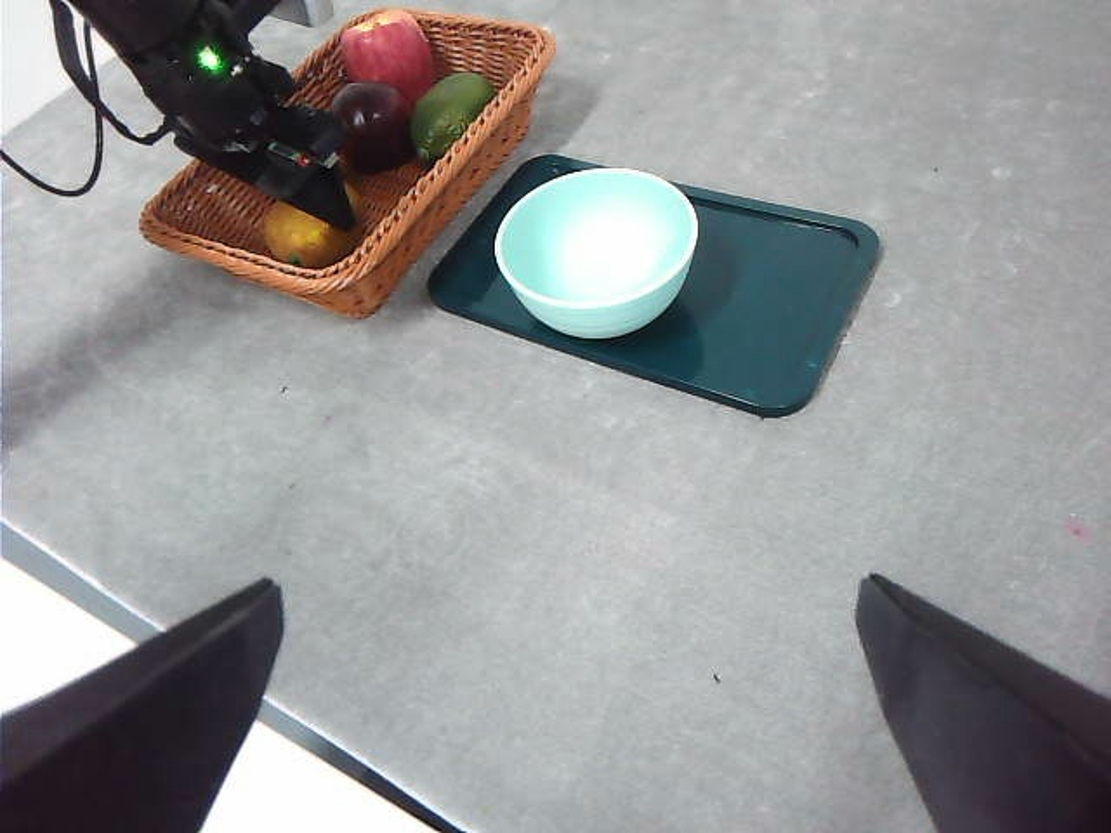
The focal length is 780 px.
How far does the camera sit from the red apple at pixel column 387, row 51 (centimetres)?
59.6 cm.
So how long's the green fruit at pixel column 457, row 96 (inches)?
2.8 in.
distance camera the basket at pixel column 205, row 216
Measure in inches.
22.1 in.
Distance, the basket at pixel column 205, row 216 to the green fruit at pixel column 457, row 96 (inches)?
7.8 in.
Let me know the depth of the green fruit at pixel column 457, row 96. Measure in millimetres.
566 mm.
